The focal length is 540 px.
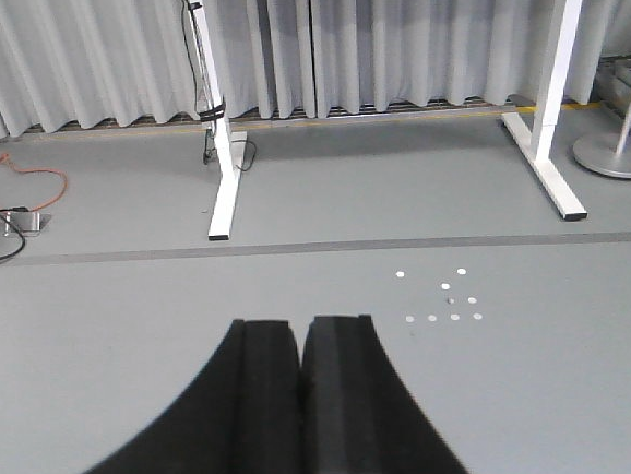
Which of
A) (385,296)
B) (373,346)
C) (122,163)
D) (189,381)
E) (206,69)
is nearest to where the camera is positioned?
(373,346)

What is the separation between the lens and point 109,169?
6.482 feet

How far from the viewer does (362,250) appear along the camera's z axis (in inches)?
59.41

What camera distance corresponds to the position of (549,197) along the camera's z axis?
1.651m

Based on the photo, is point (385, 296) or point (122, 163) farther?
point (122, 163)

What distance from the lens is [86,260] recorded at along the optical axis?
1.559 m

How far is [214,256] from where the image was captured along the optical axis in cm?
152.9

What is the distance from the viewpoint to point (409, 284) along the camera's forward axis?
4.566 feet

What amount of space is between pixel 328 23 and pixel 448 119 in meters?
0.595

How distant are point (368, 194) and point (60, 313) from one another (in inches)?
37.68

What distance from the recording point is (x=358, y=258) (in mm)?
1484

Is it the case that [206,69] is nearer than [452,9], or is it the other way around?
[206,69]

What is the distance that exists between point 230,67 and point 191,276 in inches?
38.55

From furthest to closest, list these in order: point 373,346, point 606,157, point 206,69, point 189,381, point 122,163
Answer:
point 122,163, point 606,157, point 206,69, point 189,381, point 373,346

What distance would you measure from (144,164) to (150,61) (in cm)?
39.9

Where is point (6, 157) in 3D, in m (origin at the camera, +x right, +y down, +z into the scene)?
(-1.225, -0.314, 2.105)

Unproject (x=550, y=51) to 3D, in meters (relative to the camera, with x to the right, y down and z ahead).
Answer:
(0.686, -0.542, 1.587)

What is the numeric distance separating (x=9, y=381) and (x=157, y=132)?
4.006 ft

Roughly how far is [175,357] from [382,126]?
1.267m

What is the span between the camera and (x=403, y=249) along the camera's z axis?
59.18 inches

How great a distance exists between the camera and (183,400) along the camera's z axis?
9.6 centimetres

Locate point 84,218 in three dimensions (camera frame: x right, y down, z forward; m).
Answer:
(-0.746, -0.058, 1.727)

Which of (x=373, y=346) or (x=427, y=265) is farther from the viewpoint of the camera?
(x=427, y=265)
